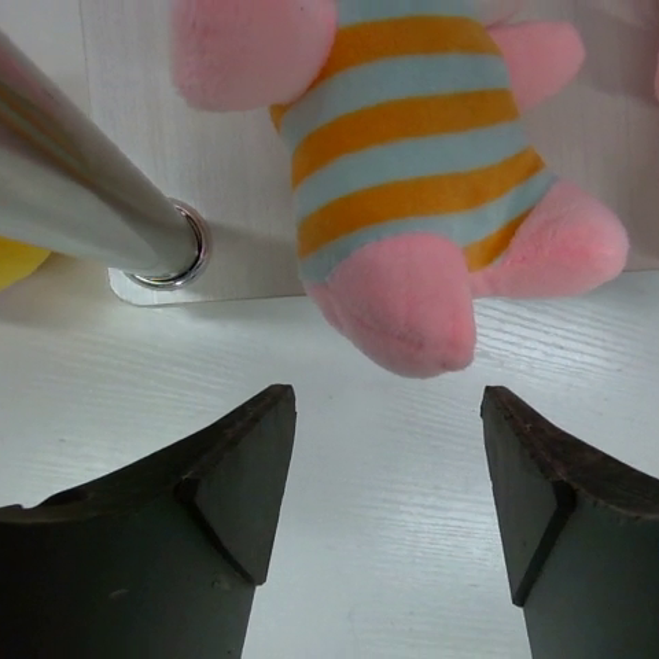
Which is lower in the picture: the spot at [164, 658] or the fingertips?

the spot at [164, 658]

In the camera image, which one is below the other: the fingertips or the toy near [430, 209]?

the fingertips

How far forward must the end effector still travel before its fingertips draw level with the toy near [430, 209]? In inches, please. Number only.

0.9

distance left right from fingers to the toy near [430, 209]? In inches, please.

right by 0.4

